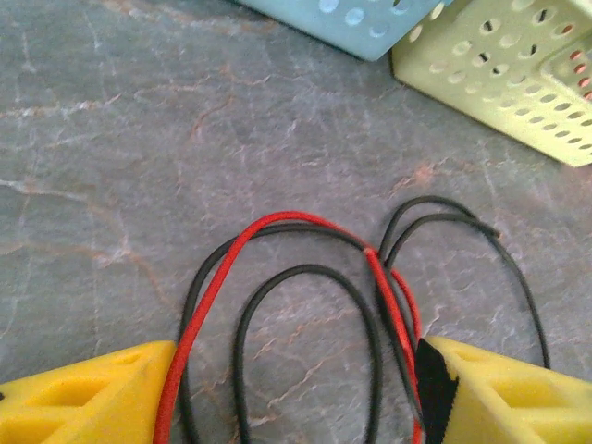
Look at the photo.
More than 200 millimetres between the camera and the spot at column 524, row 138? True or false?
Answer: True.
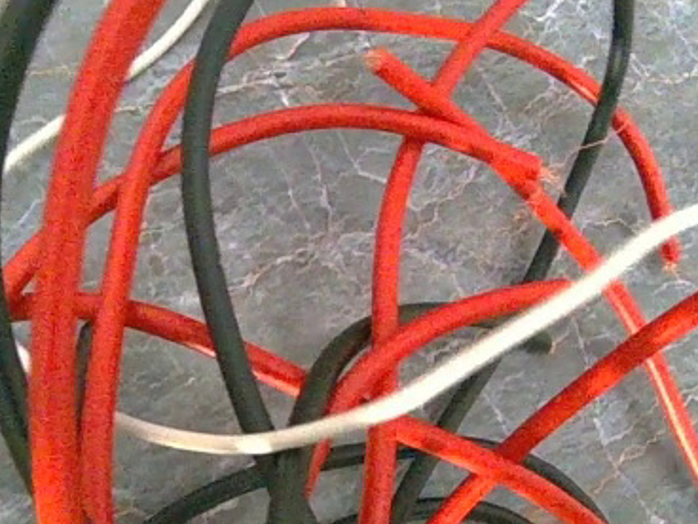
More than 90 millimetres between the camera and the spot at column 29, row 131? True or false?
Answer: True.
